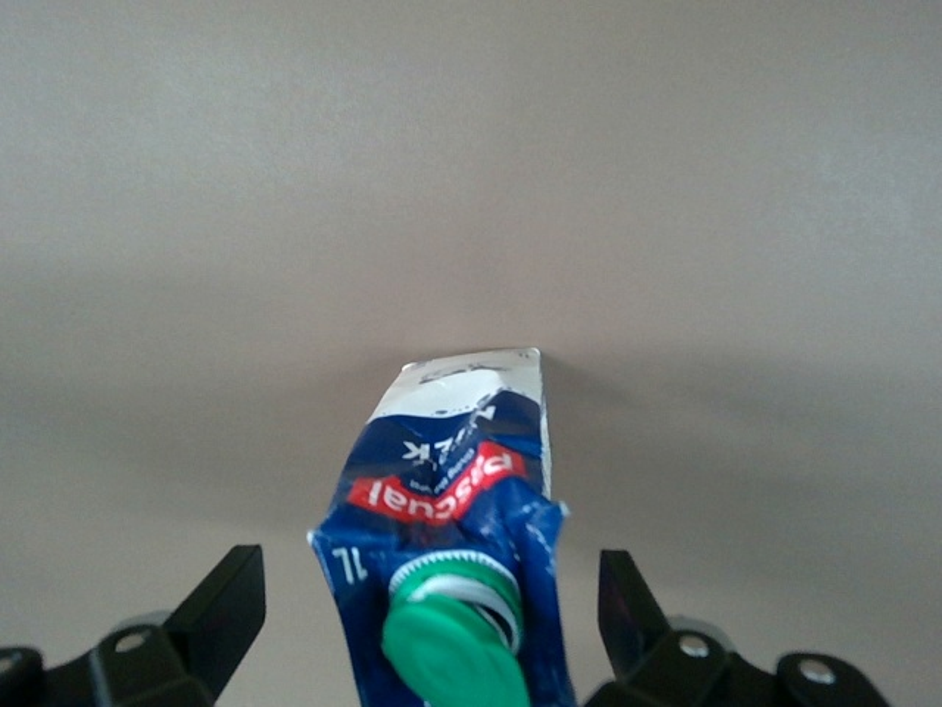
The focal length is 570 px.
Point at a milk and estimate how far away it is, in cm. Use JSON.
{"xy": [449, 501], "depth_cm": 14.5}
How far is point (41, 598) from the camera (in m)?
0.36
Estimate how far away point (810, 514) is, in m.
0.31
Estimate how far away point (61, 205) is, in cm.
30.4
